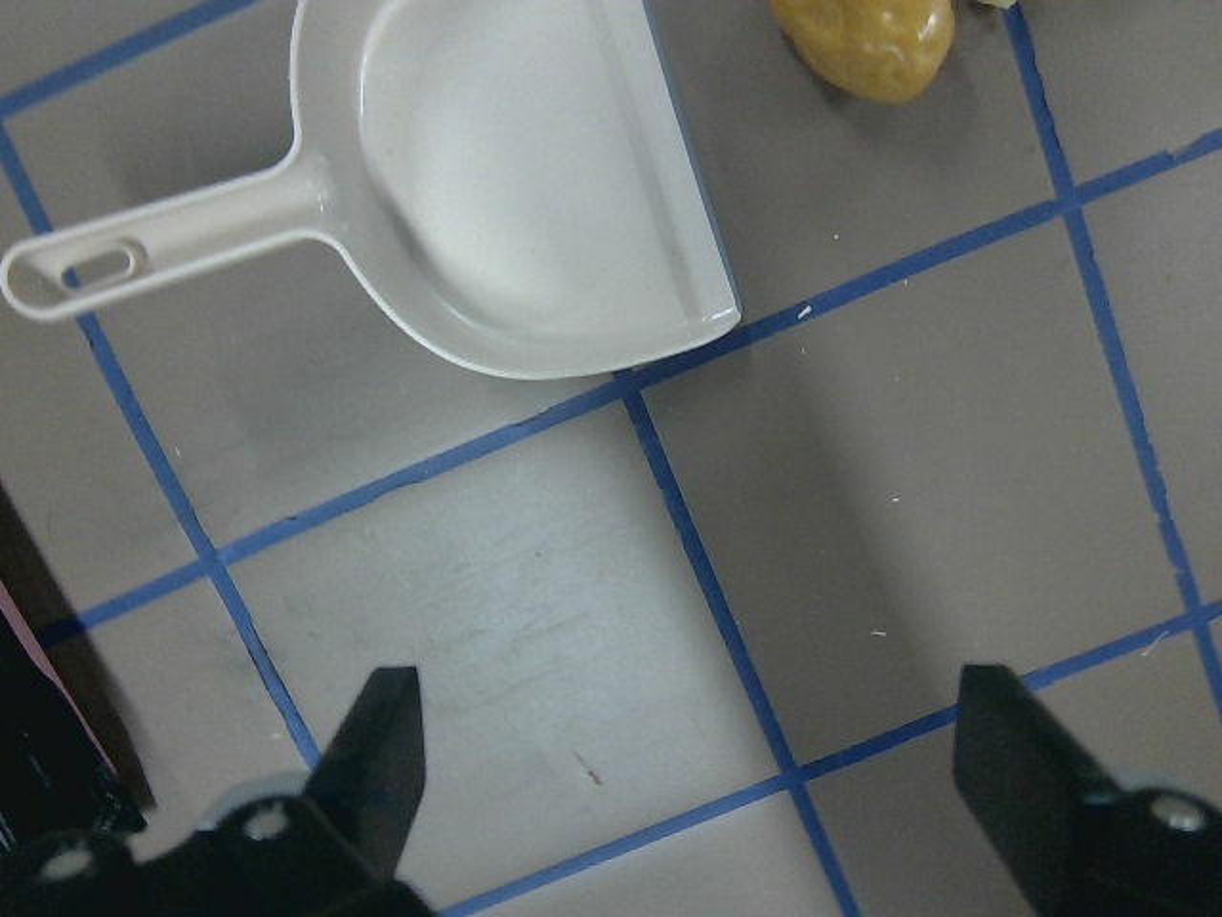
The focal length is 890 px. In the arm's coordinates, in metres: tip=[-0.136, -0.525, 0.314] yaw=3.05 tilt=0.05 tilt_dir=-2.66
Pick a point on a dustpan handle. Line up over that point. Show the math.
Dustpan handle: at (149, 243)
Spot straight below the gripper: (639, 424)
Error right in the image ≈ -0.202 m
Error up in the image ≈ 0.090 m
Image right, in the arm's axes = (cos(yaw), sin(yaw)) = (cos(3.05), sin(3.05)) = (-0.996, 0.091)
Image up, in the arm's axes = (-sin(yaw), cos(yaw)) = (-0.091, -0.996)
Move = error right × image right + error up × image up = -0.202 × (-0.996, 0.091) + 0.090 × (-0.091, -0.996) = (0.193, -0.108) m
Goal = tip + move = (-0.136, -0.525) + (0.193, -0.108) = (0.057, -0.633) m
Length of the move = √(0.193² + (-0.108)²) = 0.221 m
Already lined up (within 0.02 m)? 0.221 ≥ 0.02, so no
